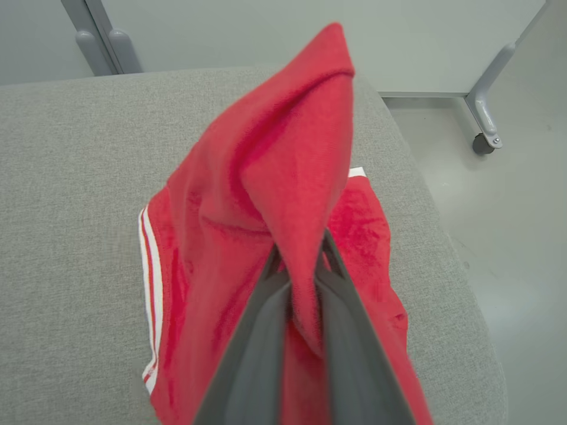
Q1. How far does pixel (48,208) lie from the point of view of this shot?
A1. 26.9 centimetres

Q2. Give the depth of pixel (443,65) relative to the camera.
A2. 79.3 centimetres

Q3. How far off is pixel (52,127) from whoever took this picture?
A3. 31.7 centimetres

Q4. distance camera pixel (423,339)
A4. 25.0 centimetres

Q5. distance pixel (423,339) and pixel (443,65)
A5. 82.3 centimetres

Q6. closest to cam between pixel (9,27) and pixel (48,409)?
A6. pixel (48,409)

